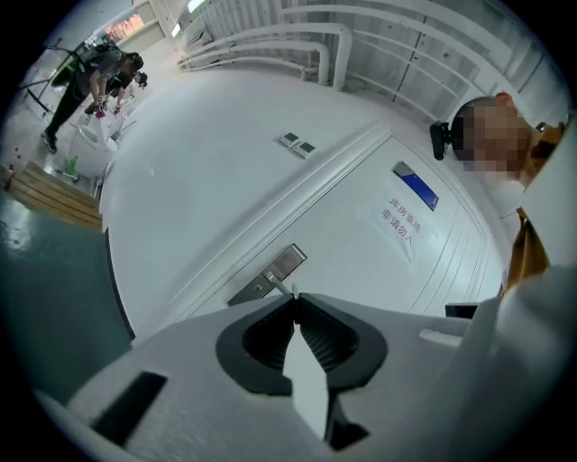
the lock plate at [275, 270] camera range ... 0.454 meters.
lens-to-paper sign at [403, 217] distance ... 0.481 meters.
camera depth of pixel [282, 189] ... 0.533 meters.
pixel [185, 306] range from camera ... 0.424 meters.
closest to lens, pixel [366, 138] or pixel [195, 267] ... Pixel [195, 267].
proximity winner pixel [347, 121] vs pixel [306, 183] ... Pixel [306, 183].
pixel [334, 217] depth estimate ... 0.498 meters.
